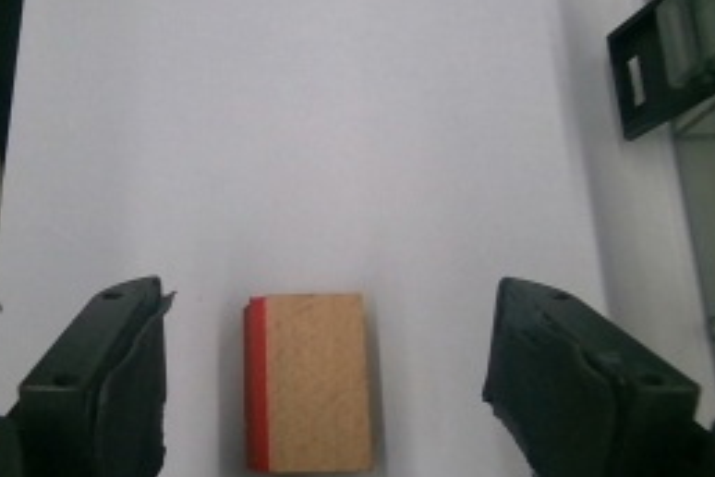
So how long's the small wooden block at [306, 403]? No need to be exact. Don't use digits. Thirty-four millimetres.
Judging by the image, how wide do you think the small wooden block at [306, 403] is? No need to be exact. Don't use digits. Twenty-four millimetres.
